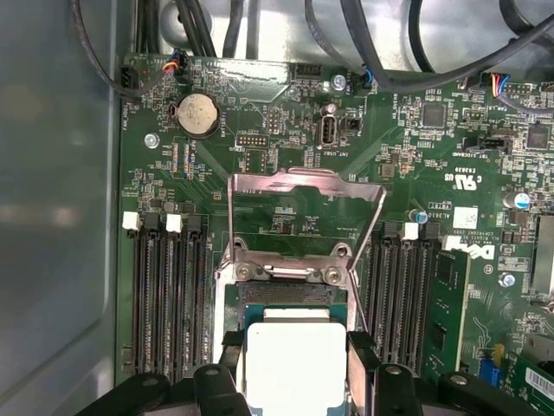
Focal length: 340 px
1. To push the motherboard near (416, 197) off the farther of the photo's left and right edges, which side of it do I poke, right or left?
Right.
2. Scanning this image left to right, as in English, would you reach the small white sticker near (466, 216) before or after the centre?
After.
